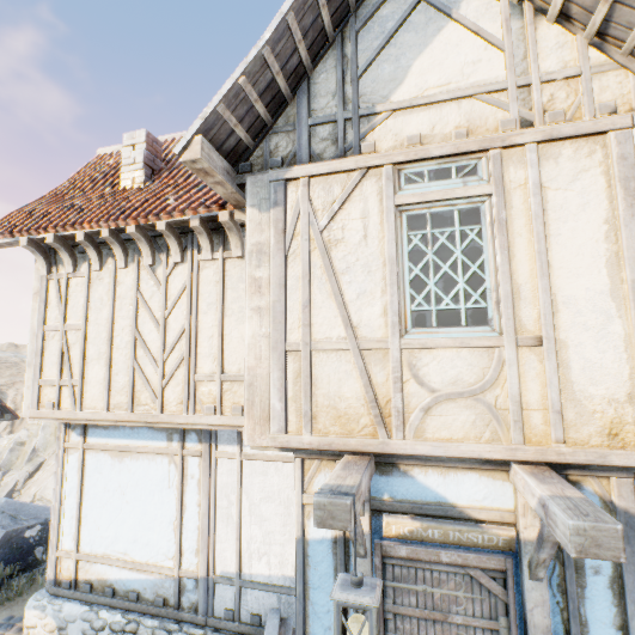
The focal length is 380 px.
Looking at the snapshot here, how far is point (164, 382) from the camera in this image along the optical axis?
5626 mm

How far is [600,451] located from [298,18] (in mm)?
4941

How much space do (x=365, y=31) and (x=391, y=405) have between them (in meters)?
4.25

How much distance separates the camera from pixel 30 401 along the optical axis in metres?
6.29

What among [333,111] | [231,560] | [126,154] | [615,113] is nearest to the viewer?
[615,113]

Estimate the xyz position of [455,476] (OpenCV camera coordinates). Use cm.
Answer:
(130, 151, 370)

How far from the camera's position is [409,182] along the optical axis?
3920mm

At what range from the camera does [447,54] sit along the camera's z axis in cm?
419

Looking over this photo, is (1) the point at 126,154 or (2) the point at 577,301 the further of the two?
(1) the point at 126,154

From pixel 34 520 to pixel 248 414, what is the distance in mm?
9094

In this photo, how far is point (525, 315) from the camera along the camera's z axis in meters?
3.53

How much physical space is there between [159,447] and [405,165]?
218 inches

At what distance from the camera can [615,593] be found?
10.9 ft

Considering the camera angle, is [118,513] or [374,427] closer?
[374,427]

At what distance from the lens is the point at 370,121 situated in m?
4.32

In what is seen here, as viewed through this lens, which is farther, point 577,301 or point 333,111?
point 333,111

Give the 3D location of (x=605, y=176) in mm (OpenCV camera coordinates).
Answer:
(2554, -1259, 3502)

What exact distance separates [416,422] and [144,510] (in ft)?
16.4

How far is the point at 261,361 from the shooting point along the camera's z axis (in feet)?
13.4

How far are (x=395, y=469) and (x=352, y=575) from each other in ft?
4.74

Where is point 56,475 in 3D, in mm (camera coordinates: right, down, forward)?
(-4645, 2800, 6639)

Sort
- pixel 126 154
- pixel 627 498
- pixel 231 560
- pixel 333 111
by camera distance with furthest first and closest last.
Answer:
pixel 126 154 > pixel 231 560 > pixel 333 111 > pixel 627 498

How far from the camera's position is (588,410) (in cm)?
333
